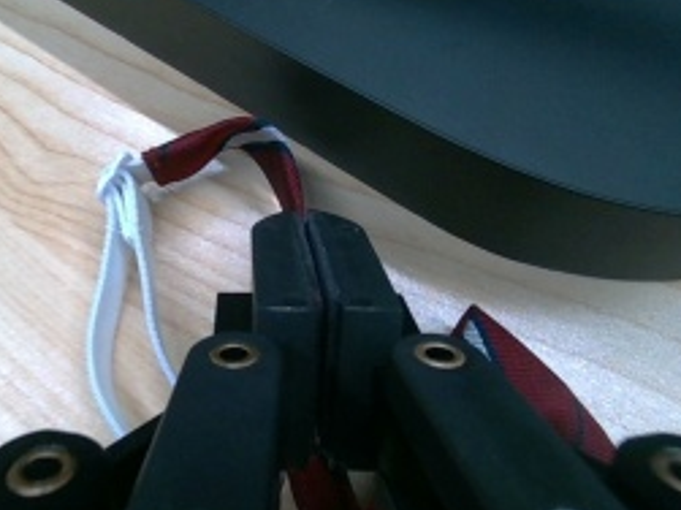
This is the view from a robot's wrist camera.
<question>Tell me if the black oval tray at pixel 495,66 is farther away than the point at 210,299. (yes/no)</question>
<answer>Yes.</answer>
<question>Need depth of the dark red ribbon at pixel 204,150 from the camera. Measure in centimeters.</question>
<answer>13</answer>
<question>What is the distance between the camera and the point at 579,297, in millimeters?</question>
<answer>128</answer>
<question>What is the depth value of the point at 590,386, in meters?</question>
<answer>0.12</answer>
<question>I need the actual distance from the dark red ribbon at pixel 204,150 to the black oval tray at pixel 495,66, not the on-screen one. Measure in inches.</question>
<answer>3</answer>
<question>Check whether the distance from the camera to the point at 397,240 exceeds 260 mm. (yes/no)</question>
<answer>No.</answer>
